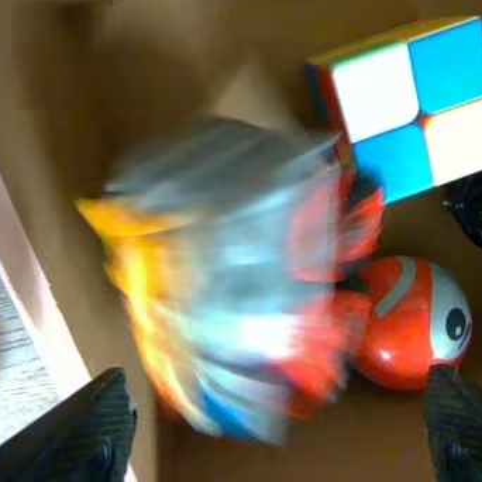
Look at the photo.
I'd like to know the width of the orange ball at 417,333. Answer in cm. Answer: Around 4.3cm across.
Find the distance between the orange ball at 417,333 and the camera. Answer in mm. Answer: Maybe 182mm.
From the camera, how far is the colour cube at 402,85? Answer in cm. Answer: Looks like 14.5cm.
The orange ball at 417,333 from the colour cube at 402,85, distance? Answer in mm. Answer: approx 96mm
